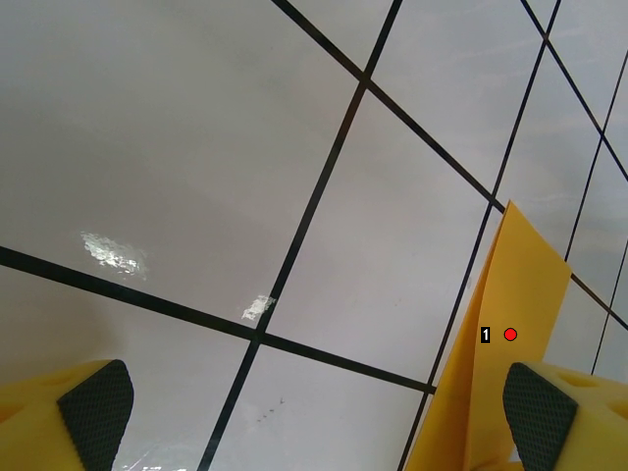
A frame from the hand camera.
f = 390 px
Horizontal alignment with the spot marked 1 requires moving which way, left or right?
The spot marked 1? right.

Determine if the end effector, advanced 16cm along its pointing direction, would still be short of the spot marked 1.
no

